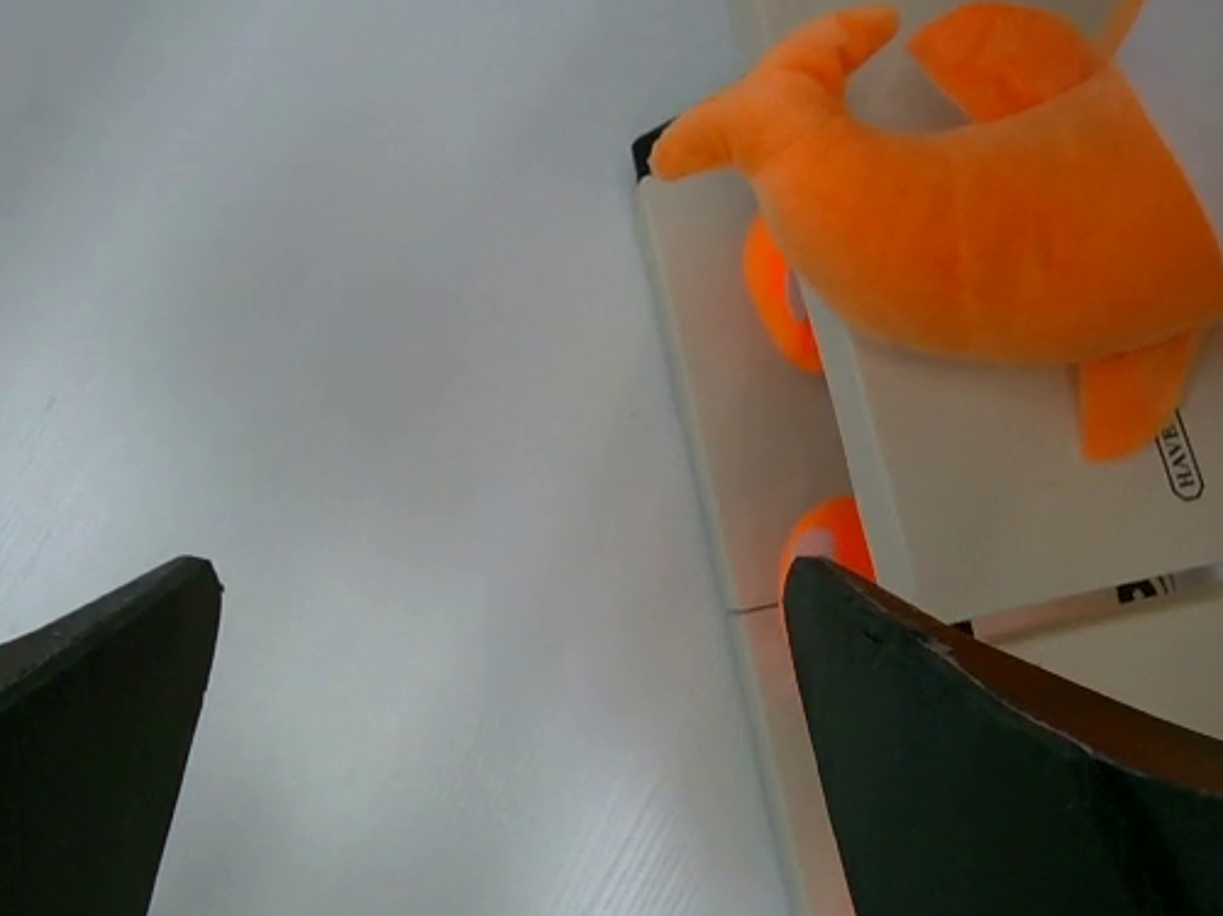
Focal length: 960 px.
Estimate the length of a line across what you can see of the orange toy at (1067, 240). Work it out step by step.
Actual size ≈ 13.0 cm
Edge pixels: (976, 3), (1145, 443)
Size in pixels = √((1145 − 976)² + (443 − 3)²) = 471 px
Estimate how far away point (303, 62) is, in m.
0.53
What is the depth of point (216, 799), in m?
0.47
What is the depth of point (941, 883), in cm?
9.7
